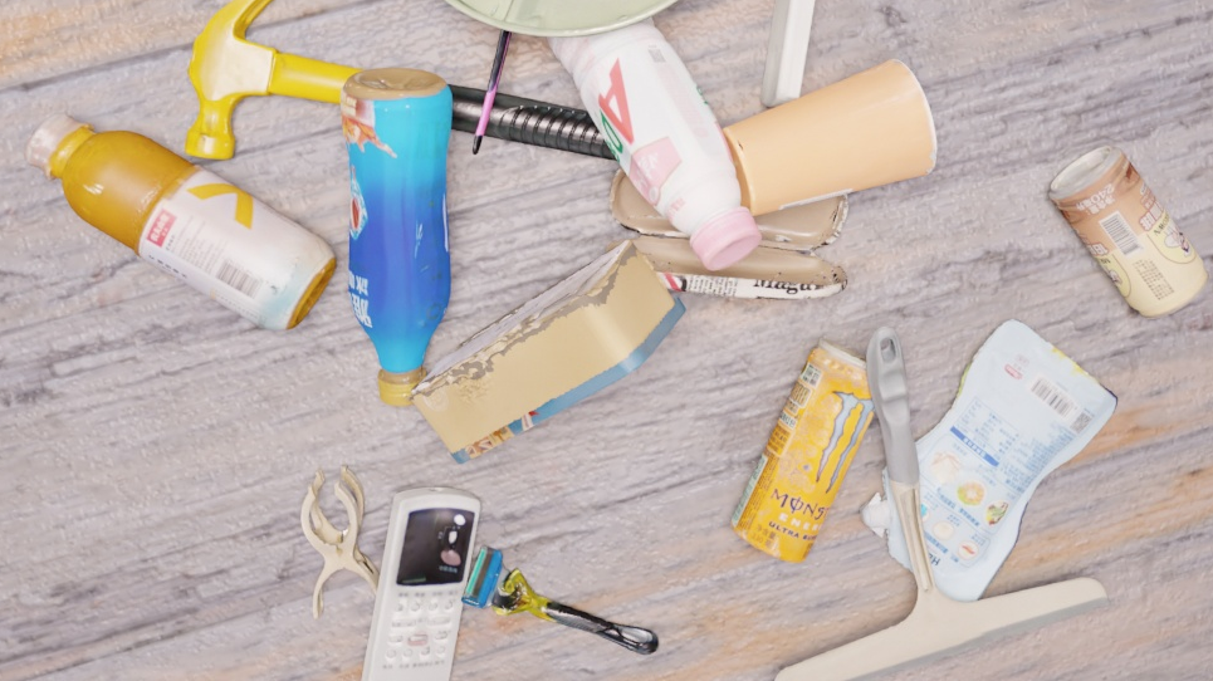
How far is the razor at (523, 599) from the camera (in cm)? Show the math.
Edges: (468, 578), (658, 637)
True span across the view ≈ 13.8 cm
Span in the image = √((658 - 468)² + (637 - 578)²) = 199 px
Focal length ≈ 1150 px
Distance = focal length × true span / span in the image = 1150 × 13.8 / 199 = 79.7 cm
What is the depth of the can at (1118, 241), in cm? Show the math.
Edges: (1076, 158), (1185, 306)
True span across the view ≈ 12.9 cm
Span in the image = √((1185 - 1076)² + (306 - 158)²) = 184 px
Distance = focal length × true span / span in the image = 1150 × 12.9 / 184 = 80.6 cm
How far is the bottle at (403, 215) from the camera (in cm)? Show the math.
Edges: (397, 68), (395, 405)
True span across the view ≈ 21.3 cm
Span in the image = √((397 - 395)² + (405 - 68)²) = 337 px
Distance = focal length × true span / span in the image = 1150 × 21.3 / 337 = 72.7 cm
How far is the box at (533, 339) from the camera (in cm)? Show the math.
Edges: (432, 428), (665, 284)
True span across the view ≈ 17.0 cm
Span in the image = √((665 - 432)² + (428 - 284)²) = 274 px
Distance = focal length × true span / span in the image = 1150 × 17.0 / 274 = 71.4 cm
